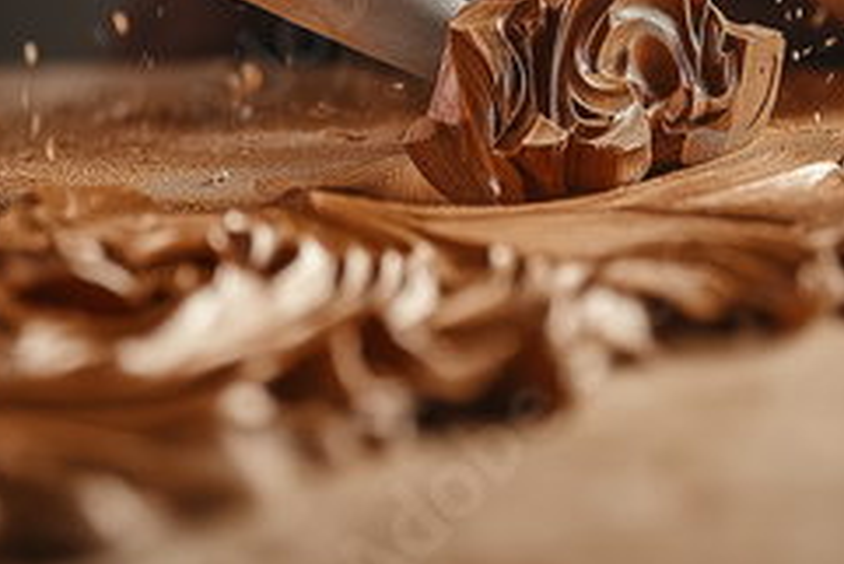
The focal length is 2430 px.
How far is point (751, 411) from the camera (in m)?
0.28
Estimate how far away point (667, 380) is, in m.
0.29
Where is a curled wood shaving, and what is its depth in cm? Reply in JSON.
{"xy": [593, 78], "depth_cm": 35.1}
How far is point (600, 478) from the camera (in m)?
0.27
